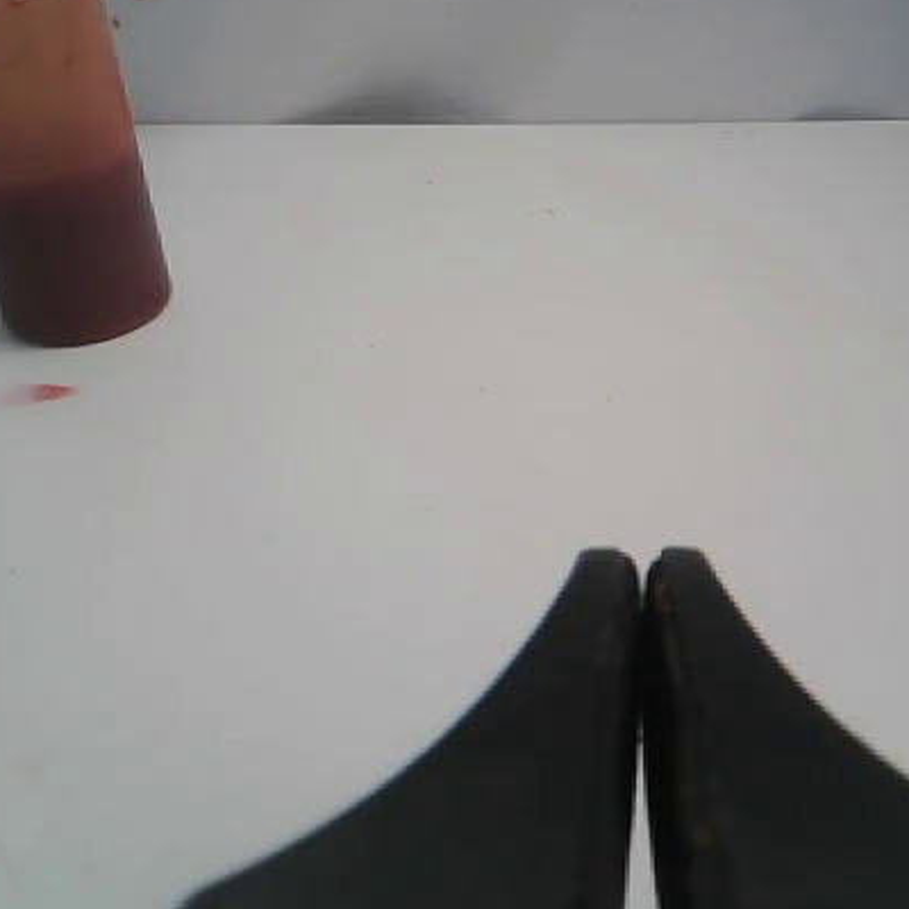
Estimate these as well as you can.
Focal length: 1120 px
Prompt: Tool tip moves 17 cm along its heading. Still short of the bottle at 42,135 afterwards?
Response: Yes.

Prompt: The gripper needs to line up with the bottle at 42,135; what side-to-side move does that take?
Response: Left 204 mm.

